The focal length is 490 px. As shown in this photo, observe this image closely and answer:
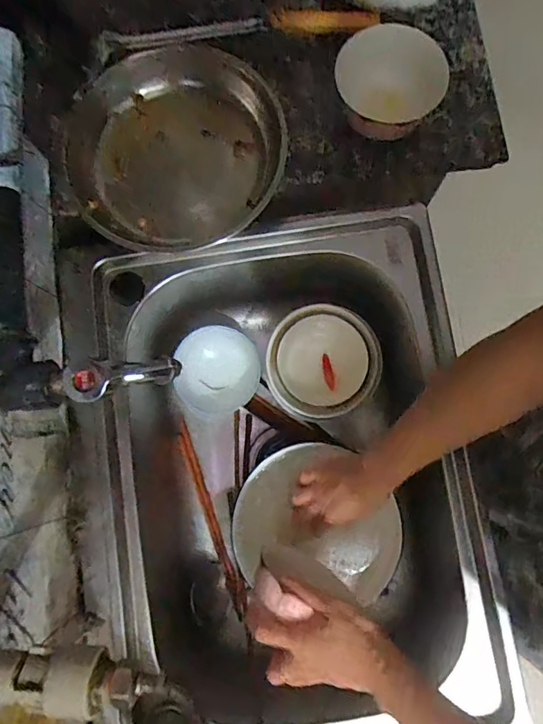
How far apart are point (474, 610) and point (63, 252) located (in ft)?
1.835

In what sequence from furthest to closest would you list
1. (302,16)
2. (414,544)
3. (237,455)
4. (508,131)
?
(508,131), (237,455), (414,544), (302,16)

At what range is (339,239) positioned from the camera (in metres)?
0.526

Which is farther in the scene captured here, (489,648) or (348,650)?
(489,648)

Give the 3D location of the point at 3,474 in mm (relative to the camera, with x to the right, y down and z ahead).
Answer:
(-203, 85, 370)

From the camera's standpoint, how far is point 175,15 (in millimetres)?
571

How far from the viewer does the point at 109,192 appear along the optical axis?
1.711ft

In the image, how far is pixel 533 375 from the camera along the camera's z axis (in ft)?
1.161

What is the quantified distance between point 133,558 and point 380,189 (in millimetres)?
467

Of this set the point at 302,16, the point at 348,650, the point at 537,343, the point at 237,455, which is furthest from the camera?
the point at 237,455

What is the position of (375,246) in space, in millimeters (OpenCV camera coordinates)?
(111, -123, 525)

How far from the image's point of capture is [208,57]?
1.681 ft

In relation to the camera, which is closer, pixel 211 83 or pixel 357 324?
pixel 211 83

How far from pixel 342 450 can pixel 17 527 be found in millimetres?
342

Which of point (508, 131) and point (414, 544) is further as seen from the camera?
point (508, 131)

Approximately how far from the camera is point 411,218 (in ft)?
1.710

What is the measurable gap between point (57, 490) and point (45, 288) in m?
0.197

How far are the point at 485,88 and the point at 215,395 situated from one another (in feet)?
1.571

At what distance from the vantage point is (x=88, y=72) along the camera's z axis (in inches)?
20.29

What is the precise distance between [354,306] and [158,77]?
0.338m

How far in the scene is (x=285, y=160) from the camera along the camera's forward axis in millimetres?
530

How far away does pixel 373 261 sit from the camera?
20.86 inches

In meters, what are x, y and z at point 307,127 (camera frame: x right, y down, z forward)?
(0.039, -0.251, 0.525)
